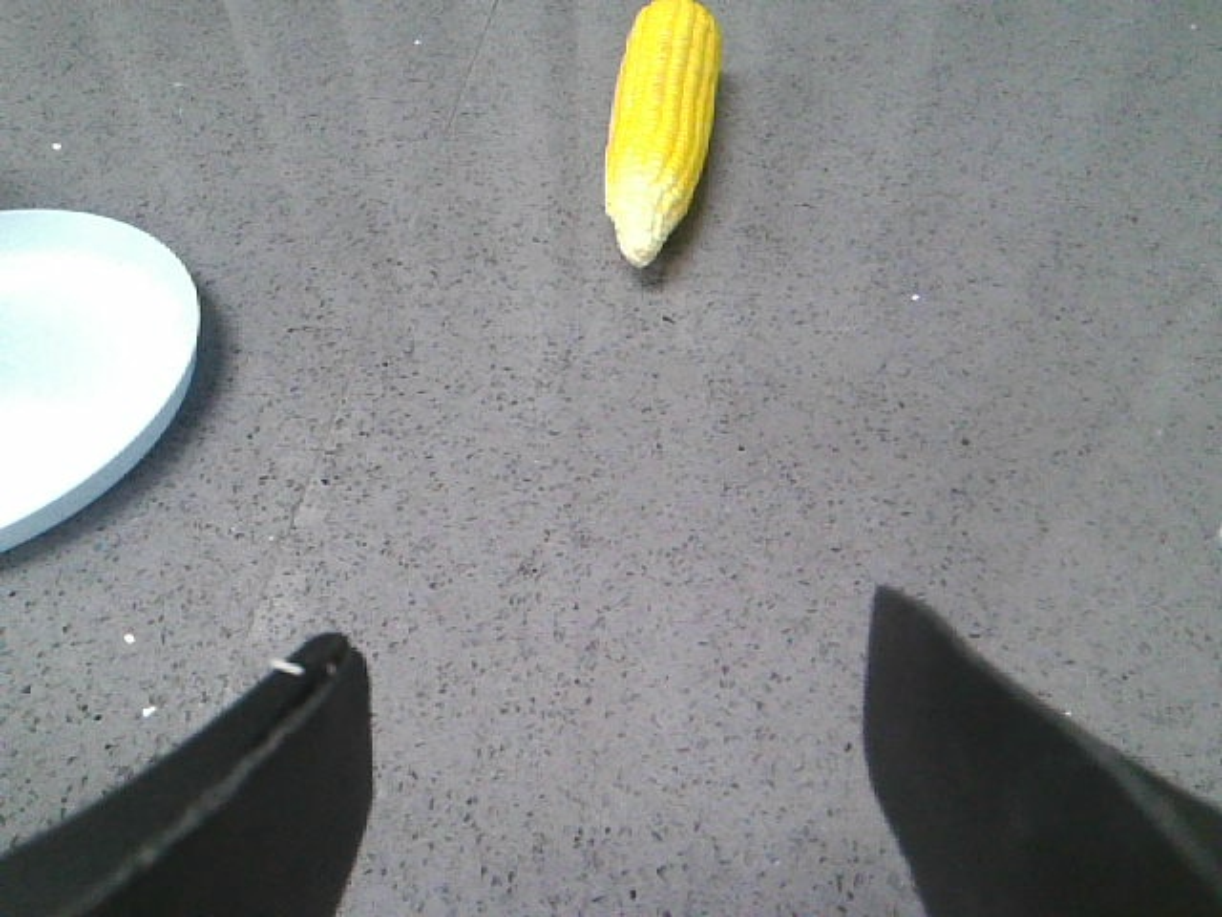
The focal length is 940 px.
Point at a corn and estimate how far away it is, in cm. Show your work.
Position in the image: (659, 132)
Opposite edges: (609, 123), (707, 141)
Span in pixels = √((707 − 609)² + (141 − 123)²) = 100 px
Physical span ≈ 4.5 cm
Distance = focal length × physical span / span in pixels = 940 × 4.5 / 100 = 42.3 cm
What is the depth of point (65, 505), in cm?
31.6
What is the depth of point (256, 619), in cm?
30.1
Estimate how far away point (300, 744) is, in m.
0.093
